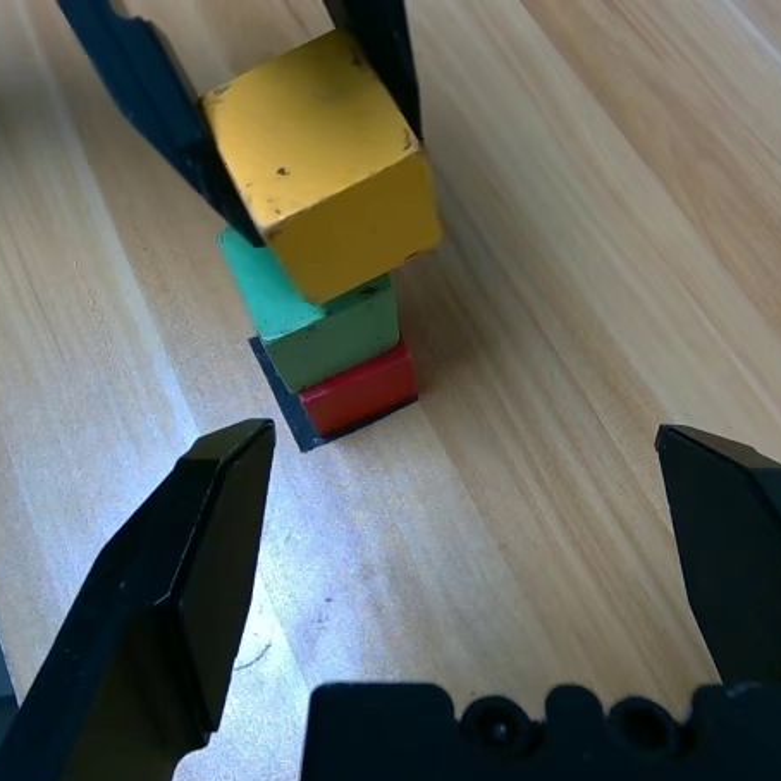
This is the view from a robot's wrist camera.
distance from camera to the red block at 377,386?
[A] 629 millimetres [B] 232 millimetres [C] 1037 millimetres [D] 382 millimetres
[B] 232 millimetres
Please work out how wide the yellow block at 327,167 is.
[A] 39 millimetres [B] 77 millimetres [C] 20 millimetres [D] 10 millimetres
[A] 39 millimetres
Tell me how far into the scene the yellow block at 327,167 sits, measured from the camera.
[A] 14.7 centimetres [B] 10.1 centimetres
[A] 14.7 centimetres
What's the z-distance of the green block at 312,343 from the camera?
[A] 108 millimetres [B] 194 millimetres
[B] 194 millimetres
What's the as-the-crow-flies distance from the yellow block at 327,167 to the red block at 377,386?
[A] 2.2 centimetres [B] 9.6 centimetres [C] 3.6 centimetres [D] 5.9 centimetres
[B] 9.6 centimetres
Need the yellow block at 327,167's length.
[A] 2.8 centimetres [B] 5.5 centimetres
[B] 5.5 centimetres
